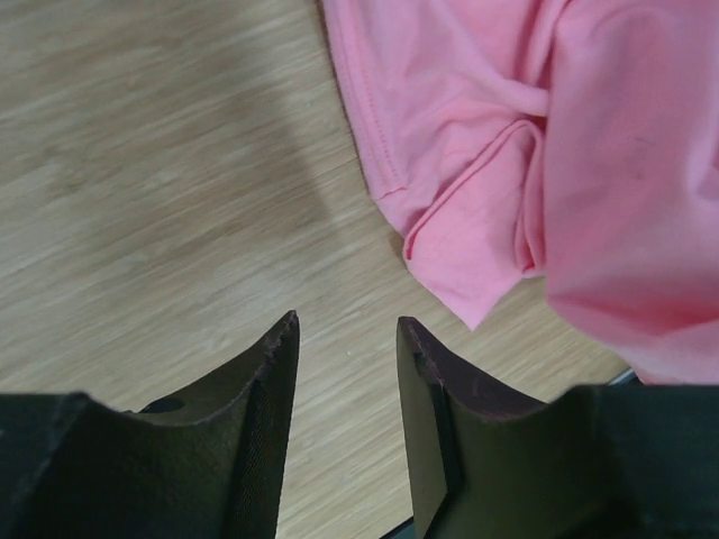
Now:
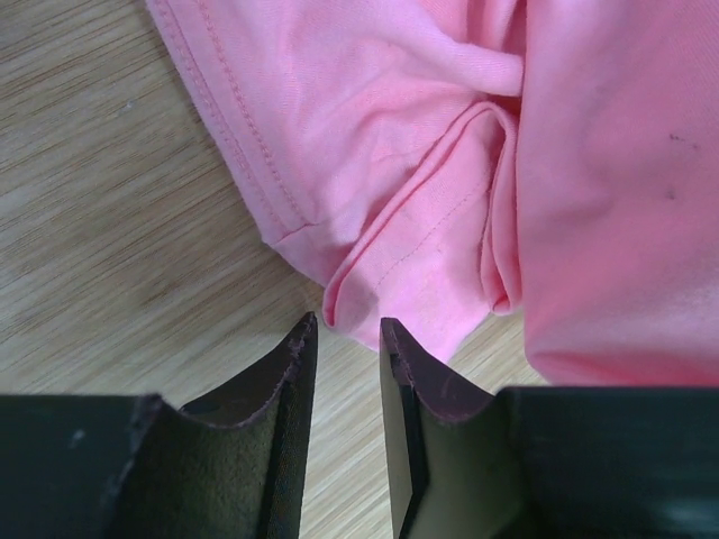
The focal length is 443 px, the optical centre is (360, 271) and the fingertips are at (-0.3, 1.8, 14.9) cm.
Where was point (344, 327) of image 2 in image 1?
[415, 272]
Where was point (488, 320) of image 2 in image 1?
[519, 283]
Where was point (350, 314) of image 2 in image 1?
[419, 263]
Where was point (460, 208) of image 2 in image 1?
[502, 192]
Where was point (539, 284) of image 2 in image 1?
[559, 253]
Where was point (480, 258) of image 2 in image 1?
[515, 234]
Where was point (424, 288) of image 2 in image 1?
[473, 250]
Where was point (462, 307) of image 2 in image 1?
[499, 269]
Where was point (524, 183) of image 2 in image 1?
[548, 176]
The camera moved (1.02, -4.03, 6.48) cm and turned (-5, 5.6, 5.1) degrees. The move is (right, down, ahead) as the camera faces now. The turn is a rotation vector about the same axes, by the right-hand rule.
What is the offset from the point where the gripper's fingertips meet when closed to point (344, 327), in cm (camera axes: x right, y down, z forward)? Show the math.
In image 1: (415, 272)
Lens distortion: small
Corrected for the turn = (415, 272) rotated by (5, -5.6, -5.1) degrees = (370, 230)
Parallax in y = 230 − 327 = -97 px
Pixels from centre = 230 − 271 = -41 px
Depth = (focal length × move down − pixels from centre × move ahead) / parallax = (443 × (-4.03) − (-41) × 6.48) / (-97) = (-1785.29 − (-265.68)) / (-97) = -1519.61 / (-97) = 15.7 cm
Right of the camera = (x − centre x) × depth / focal length = (344 − 360) × 15.7 / 443 = -0.6 cm
Down from the camera = (y − centre y) × depth / focal length = (327 − 271) × 15.7 / 443 = 2.0 cm
From the fingertips = (right, down, depth) − fingertips = (-0.6, 2.0, 15.7) − (-0.3, 1.8, 14.9) = (-0.3, 0.2, 0.8) cm
Is that point where the fingertips would close? yes
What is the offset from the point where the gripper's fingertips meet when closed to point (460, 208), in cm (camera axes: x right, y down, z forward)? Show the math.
In image 1: (502, 192)
Lens distortion: small
Corrected for the turn = (502, 192) rotated by (5, -5.6, -5.1) degrees = (449, 143)
Parallax in y = 143 − 208 = -65 px
Pixels from centre = 143 − 271 = -128 px
Depth = (focal length × move down − pixels from centre × move ahead) / parallax = (443 × (-4.03) − (-128) × 6.48) / (-65) = (-1785.29 − (-829.44)) / (-65) = -955.85 / (-65) = 14.7 cm
Right of the camera = (x − centre x) × depth / focal length = (460 − 360) × 14.7 / 443 = 3.3 cm
Down from the camera = (y − centre y) × depth / focal length = (208 − 271) × 14.7 / 443 = -2.1 cm
From the fingertips = (right, down, depth) − fingertips = (3.3, -2.1, 14.7) − (-0.3, 1.8, 14.9) = (3.6, -3.9, -0.2) cm
Is that point where the fingertips would close? no
